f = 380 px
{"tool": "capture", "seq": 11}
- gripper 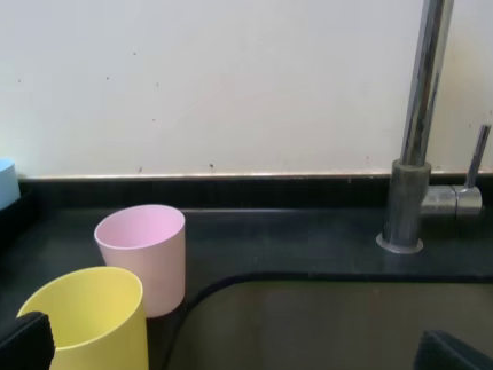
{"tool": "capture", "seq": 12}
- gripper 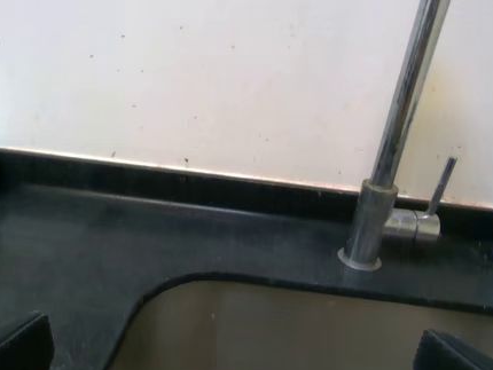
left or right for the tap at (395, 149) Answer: right
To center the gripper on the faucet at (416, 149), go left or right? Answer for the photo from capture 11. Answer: right
